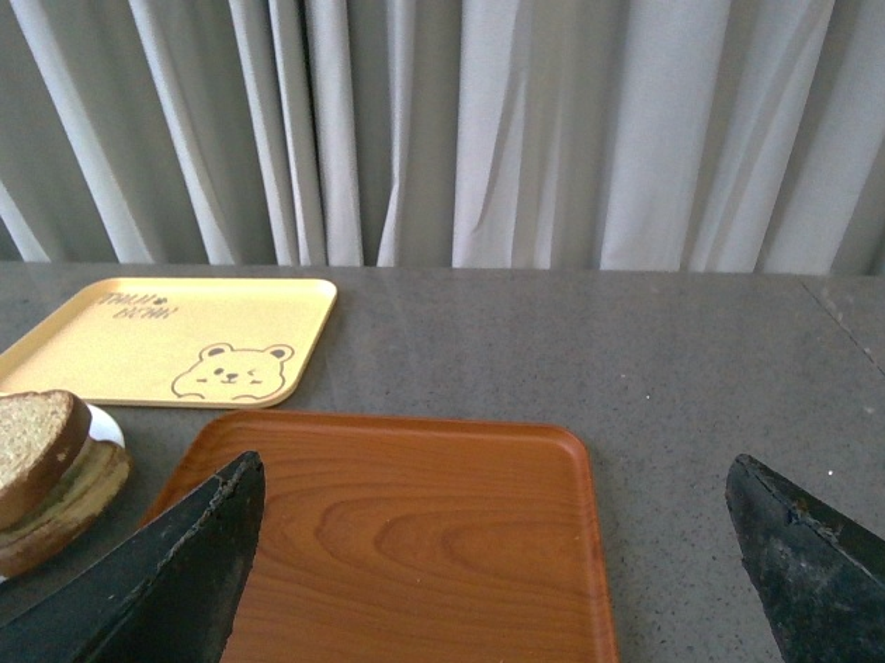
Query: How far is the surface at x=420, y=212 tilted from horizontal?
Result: 86°
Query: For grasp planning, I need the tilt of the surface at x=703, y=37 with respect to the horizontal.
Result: 84°
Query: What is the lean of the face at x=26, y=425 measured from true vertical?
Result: 82°
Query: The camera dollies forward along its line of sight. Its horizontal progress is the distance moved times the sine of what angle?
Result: 57°
